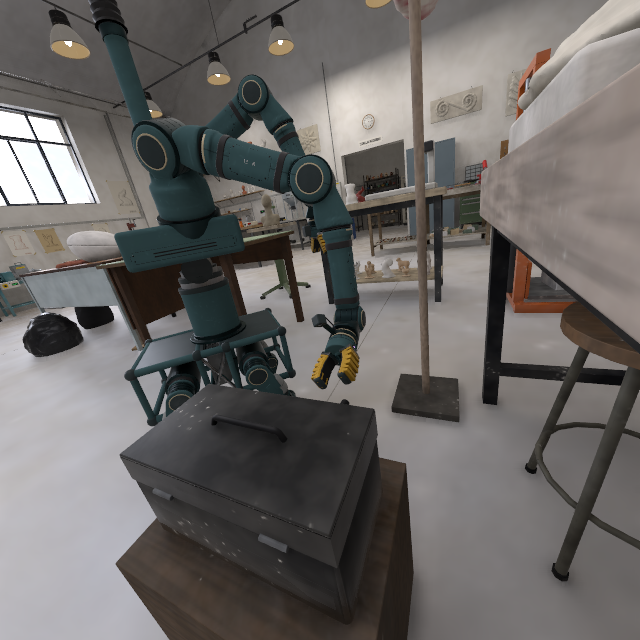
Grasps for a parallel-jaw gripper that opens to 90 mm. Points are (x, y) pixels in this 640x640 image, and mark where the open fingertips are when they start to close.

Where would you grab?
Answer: [[232, 442], [255, 418]]

